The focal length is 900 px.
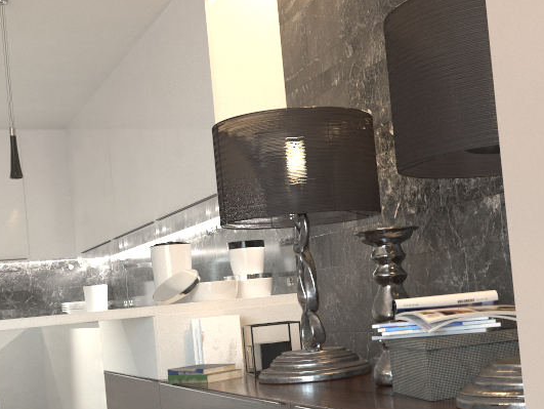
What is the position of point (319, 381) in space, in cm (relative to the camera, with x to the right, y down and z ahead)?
(16, 61, 306)

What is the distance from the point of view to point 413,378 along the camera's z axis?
7.73 ft

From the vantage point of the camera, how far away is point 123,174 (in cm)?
578

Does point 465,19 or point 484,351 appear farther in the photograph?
point 484,351

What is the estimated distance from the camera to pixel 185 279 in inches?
161

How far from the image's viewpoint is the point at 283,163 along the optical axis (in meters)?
3.06

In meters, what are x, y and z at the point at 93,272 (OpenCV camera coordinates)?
(-1.50, 0.58, 7.81)

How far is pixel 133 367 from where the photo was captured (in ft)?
14.0

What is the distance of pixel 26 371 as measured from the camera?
6943 mm

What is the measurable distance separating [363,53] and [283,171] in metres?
0.73

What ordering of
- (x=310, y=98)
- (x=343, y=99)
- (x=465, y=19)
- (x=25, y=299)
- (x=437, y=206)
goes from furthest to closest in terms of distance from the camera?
1. (x=25, y=299)
2. (x=310, y=98)
3. (x=343, y=99)
4. (x=437, y=206)
5. (x=465, y=19)

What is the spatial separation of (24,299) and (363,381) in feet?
17.1

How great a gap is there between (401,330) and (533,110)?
1.39m

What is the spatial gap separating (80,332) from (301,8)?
2.51 metres

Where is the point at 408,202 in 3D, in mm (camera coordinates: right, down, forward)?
(494, -8, 3244)

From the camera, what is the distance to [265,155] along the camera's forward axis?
10.1 ft

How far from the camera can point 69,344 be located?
19.2ft

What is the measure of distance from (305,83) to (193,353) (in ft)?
4.20

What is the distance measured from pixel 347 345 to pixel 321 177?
980 millimetres

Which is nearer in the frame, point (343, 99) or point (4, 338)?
point (343, 99)

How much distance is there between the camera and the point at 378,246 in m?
2.77

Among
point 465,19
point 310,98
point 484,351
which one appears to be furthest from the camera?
point 310,98

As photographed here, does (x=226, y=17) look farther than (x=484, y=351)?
Yes
